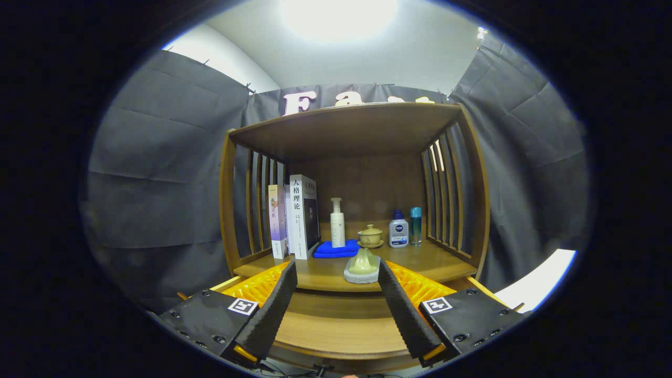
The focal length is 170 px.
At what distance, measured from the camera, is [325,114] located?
0.314 meters

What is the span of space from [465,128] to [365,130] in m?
0.242

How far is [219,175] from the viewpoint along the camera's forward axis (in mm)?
834

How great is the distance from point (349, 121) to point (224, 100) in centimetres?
121.2

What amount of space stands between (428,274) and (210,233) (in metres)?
0.971

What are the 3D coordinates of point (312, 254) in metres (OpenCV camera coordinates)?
(-0.084, 0.195, 0.466)

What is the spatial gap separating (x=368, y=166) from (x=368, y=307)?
1.737 ft

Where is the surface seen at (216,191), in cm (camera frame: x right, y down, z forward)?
(-71.4, -2.8, 79.4)

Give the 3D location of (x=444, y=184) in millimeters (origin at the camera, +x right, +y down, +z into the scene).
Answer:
(304, -39, 440)

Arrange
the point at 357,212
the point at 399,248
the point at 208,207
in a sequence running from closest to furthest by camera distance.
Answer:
the point at 399,248 → the point at 357,212 → the point at 208,207

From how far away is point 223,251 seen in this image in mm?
733

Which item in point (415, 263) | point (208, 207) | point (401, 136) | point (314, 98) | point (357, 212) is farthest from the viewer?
point (314, 98)

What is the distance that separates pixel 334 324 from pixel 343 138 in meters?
0.525

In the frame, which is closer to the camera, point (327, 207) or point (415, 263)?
point (415, 263)

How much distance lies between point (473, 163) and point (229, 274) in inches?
45.61

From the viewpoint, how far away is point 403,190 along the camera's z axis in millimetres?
604

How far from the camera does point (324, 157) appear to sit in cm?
62.9

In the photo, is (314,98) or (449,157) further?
(314,98)

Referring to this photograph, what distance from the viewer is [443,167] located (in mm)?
440

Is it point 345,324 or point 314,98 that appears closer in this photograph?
point 345,324

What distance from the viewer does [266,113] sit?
1143 millimetres

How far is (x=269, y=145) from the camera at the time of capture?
0.449 m

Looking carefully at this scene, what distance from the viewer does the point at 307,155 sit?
0.590 m
